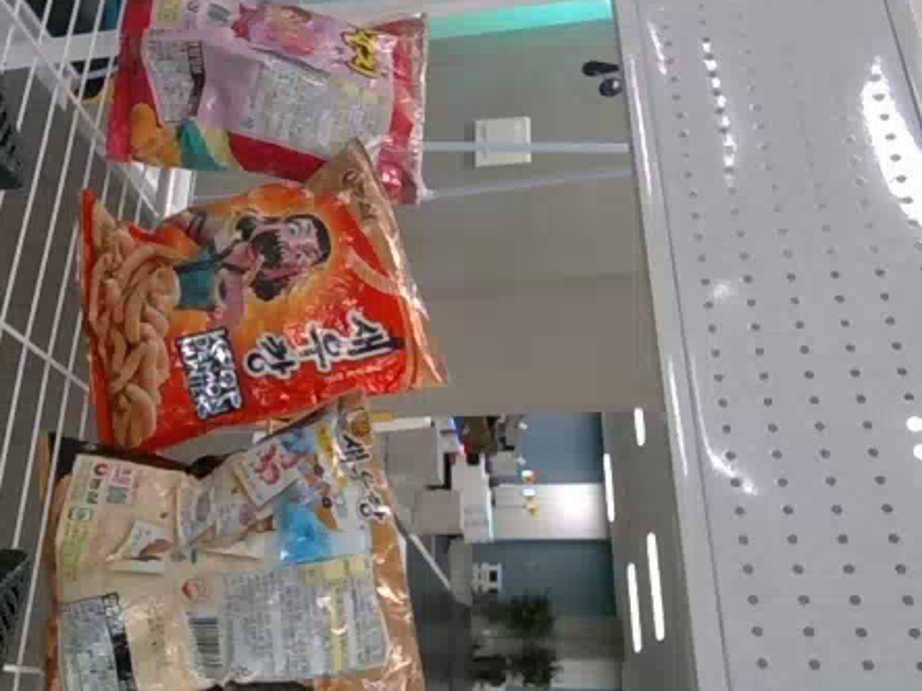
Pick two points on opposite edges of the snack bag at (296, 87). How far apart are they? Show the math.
Actual size ≈ 21.3 cm
Edge pixels: (120, 60), (424, 108)
Size in pixels = √((424 − 120)² + (108 − 60)²) = 308 px
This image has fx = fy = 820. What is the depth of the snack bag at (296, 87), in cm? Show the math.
Distance from the camera = focal length × actual size ÷ size in pixels = 820 × 21.3 ÷ 308 = 56.7 cm
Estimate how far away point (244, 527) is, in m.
0.437
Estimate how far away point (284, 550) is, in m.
0.426
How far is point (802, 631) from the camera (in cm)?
42.5
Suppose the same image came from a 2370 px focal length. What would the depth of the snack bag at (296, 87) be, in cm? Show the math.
Distance from the camera = focal length × actual size ÷ size in pixels = 2370 × 21.3 ÷ 308 = 163.9 cm
